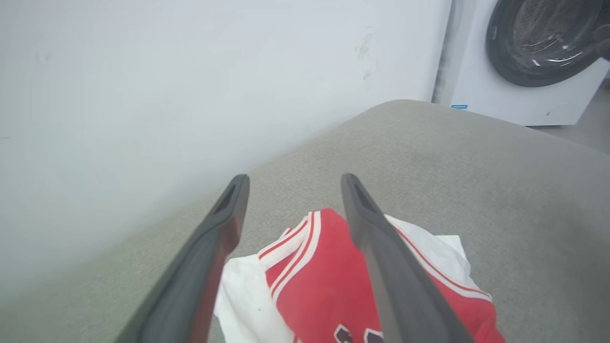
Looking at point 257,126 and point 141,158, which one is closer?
point 141,158

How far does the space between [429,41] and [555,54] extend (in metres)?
0.489

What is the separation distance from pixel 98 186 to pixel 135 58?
257 millimetres

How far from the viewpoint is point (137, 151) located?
0.466 m

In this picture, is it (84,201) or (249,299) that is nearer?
(249,299)

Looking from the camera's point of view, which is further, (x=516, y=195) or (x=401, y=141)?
(x=401, y=141)

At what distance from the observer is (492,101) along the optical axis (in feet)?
3.515

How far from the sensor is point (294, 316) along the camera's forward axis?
189 mm

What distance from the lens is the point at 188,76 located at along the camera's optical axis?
1.540 feet

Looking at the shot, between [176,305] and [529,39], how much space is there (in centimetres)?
134.5

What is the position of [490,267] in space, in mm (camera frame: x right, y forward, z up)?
(206, 247, -114)

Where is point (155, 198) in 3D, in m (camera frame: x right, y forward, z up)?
(-0.333, 0.524, -0.078)

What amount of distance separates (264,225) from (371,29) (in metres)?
0.706

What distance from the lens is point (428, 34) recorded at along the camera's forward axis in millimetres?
931

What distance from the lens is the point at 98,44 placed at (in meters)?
0.366

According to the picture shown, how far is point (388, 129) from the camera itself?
0.509m

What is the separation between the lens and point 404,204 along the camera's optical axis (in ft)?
1.065

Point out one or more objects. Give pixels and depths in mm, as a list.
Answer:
- washing machine (524, 62): 929 mm
